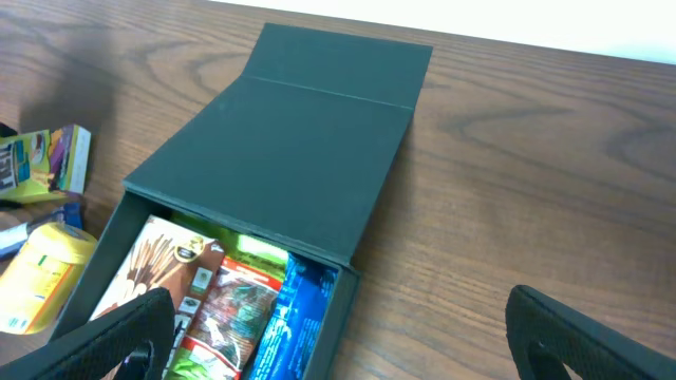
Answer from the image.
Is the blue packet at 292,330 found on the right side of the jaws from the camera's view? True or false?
false

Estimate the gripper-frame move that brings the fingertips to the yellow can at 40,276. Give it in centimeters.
It's 26.6 centimeters to the left, 12.7 centimeters down and 17.1 centimeters forward in the gripper's frame.

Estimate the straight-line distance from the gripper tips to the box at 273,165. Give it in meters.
Around 0.209 meters to the box at 273,165.

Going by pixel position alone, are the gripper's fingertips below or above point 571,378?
The gripper's fingertips appear above point 571,378 in the photo.

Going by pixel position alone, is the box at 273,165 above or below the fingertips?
In the photo, the box at 273,165 is above the fingertips.

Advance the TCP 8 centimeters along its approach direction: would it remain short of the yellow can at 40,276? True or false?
true

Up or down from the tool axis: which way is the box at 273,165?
To aim directly at the box at 273,165, the end effector must shift, in its own frame, down.

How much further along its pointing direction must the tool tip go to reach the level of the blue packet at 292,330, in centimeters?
Close to 11.8 centimeters.

